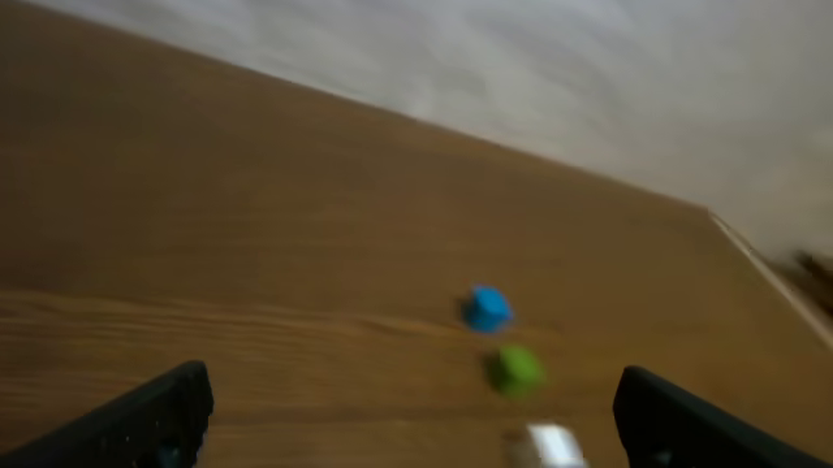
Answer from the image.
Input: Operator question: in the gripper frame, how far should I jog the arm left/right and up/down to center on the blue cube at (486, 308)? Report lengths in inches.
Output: right: 2.0 inches and down: 5.5 inches
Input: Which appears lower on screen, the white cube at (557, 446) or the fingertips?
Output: the white cube at (557, 446)
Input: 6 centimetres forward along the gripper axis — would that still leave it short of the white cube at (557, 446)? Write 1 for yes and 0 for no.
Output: 1
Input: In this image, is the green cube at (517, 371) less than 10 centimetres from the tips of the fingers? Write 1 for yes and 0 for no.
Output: 0
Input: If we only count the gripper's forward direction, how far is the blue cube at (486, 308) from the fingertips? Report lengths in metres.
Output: approx. 0.222 metres
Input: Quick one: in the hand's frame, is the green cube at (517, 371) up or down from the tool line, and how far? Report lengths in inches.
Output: down: 6.2 inches
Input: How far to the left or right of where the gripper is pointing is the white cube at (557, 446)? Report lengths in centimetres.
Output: right: 9.3 centimetres
